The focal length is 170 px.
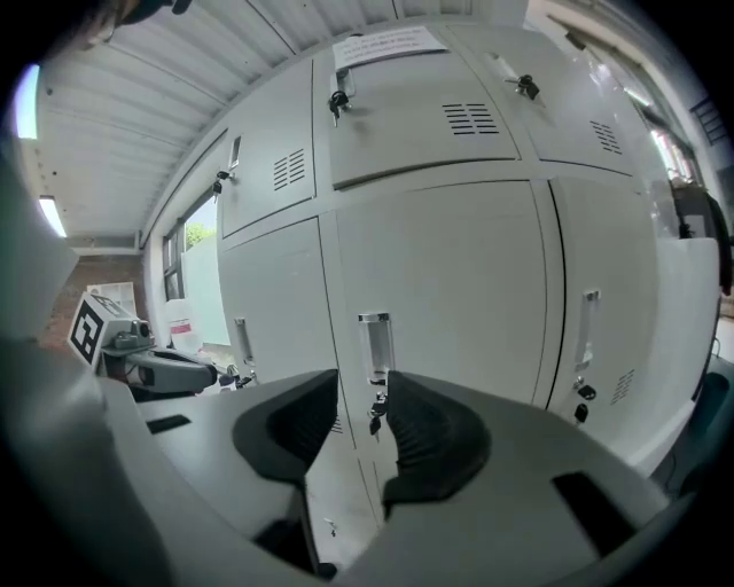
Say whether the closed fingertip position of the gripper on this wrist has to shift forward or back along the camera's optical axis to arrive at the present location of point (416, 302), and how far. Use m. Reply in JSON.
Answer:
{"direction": "forward", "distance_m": 0.103}

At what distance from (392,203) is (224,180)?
0.422 metres

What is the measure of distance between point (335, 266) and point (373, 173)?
0.135m

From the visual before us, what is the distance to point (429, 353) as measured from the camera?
0.689ft

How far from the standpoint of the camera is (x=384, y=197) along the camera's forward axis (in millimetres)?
208

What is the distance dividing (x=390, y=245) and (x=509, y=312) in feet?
0.561

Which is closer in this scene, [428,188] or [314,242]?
[428,188]

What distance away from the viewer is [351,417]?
26.0cm

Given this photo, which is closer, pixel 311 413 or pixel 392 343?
pixel 311 413

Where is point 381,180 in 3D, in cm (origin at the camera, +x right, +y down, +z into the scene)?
(2.1, -14.4, 20.7)

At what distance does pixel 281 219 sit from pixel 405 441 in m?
0.315

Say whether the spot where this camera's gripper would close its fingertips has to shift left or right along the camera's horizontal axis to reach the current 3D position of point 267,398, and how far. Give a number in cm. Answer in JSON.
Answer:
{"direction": "left", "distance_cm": 3.4}

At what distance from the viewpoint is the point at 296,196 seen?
0.248m

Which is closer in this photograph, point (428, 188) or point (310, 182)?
point (428, 188)

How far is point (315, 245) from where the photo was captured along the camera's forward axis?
244mm

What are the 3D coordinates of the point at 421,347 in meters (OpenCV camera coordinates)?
(0.073, 0.077, 0.213)

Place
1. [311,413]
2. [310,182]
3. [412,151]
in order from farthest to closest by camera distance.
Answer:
1. [310,182]
2. [412,151]
3. [311,413]

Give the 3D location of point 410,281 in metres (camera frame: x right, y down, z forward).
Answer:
(0.055, -0.010, 0.209)

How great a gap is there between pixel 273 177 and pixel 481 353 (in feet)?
1.411

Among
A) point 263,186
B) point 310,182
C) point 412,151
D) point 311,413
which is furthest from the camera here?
point 263,186

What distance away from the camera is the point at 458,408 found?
0.052 metres

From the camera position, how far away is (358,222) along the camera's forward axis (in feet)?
0.727

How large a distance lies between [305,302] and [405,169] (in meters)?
0.235

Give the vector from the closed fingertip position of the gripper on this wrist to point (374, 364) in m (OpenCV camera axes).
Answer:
(0.020, 0.054, 0.128)

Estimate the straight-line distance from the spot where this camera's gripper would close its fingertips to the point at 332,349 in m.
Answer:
0.158

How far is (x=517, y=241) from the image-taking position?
164mm

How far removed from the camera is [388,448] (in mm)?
246
